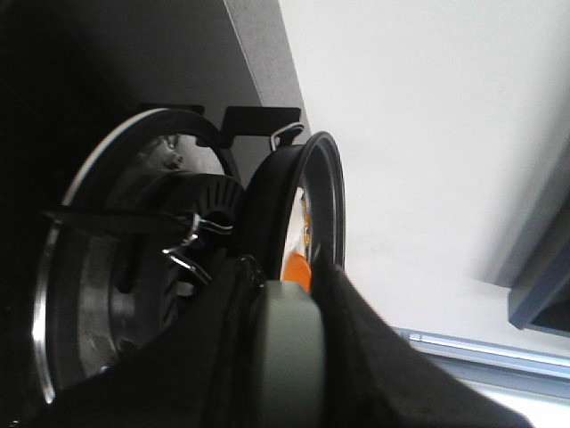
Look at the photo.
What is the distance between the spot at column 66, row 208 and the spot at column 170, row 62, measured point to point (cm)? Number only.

12.6

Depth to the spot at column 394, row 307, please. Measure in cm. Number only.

102.6

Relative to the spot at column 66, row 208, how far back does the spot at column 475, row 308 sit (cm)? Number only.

75.6

